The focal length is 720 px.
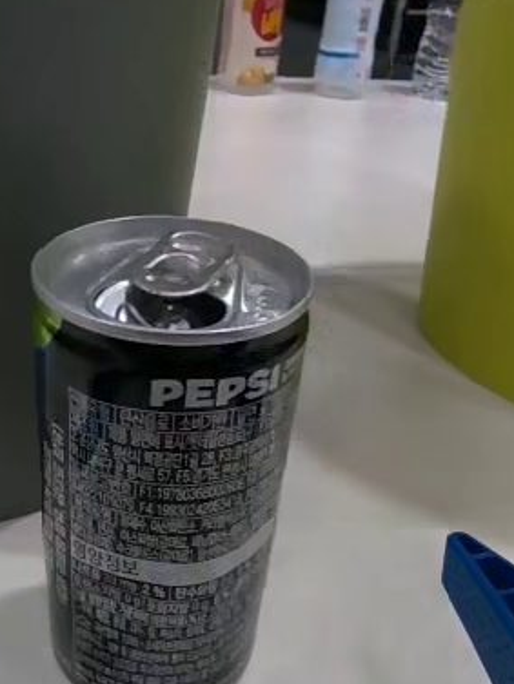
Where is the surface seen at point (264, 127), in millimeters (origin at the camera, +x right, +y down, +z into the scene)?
(6, -205, 693)

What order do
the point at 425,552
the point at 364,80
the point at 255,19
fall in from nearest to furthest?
the point at 425,552 < the point at 255,19 < the point at 364,80

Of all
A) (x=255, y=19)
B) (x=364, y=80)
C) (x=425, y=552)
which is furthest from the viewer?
(x=364, y=80)

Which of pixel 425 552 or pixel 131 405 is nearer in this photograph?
pixel 131 405

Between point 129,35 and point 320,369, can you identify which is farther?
point 320,369

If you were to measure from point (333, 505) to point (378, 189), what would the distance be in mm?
359

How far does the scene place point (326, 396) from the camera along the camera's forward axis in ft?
0.950

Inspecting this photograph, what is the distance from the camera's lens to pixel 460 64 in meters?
0.297

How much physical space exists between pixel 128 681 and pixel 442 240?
0.765ft

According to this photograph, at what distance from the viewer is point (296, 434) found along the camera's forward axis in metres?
0.265

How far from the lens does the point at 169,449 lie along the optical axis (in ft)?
0.397

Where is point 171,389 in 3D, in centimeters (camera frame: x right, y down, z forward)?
(-1.4, 0.8, 11.5)

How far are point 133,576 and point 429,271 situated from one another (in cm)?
23.9

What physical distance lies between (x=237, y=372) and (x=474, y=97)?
0.695 ft

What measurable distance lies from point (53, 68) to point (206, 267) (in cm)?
5.7

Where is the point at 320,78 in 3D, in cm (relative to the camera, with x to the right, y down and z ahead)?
(7.2, -30.7, 84.9)

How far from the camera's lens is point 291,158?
60.1cm

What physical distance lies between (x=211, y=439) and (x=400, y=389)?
0.624 ft

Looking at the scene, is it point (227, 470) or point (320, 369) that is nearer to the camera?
point (227, 470)

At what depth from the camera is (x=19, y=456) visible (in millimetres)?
198

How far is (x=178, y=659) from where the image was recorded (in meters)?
0.149

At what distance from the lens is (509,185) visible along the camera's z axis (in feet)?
0.902

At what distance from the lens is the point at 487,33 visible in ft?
0.891
